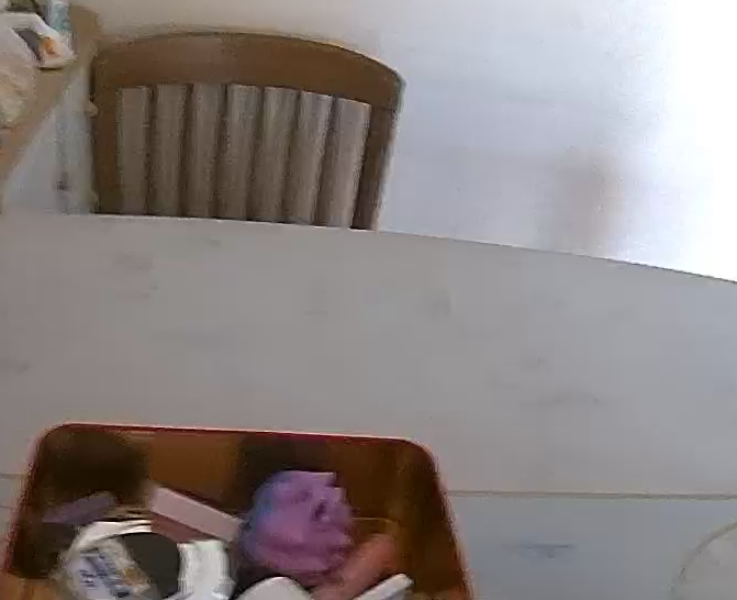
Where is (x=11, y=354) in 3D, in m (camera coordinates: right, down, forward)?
(-0.226, 0.031, 0.488)

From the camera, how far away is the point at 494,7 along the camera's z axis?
124.0 cm

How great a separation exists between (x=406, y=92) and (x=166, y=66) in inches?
15.11

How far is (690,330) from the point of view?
2.142 ft

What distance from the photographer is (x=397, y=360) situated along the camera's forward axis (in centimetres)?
54.5

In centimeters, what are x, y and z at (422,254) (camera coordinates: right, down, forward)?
(4.5, -3.8, 68.1)

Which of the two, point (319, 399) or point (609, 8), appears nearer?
point (319, 399)

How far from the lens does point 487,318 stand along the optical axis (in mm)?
612

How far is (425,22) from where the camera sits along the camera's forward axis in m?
1.241

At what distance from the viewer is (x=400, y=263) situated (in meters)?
0.666

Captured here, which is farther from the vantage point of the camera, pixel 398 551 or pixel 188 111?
pixel 188 111

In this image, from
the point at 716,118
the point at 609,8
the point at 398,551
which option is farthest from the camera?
the point at 716,118

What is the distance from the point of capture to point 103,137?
45.26 inches

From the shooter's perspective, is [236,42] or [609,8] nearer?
[236,42]

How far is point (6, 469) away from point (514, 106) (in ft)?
3.625

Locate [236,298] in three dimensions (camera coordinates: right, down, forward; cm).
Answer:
(-9.4, -0.2, 58.3)

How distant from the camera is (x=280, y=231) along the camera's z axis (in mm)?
683

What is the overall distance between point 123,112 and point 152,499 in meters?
0.937

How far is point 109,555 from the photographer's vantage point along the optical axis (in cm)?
30.6

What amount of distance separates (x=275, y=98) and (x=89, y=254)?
664 millimetres

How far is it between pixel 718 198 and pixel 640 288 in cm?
89.9

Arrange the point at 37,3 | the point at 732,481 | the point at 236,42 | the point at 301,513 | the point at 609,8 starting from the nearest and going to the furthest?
the point at 301,513, the point at 732,481, the point at 37,3, the point at 236,42, the point at 609,8

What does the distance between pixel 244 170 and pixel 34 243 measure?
666mm
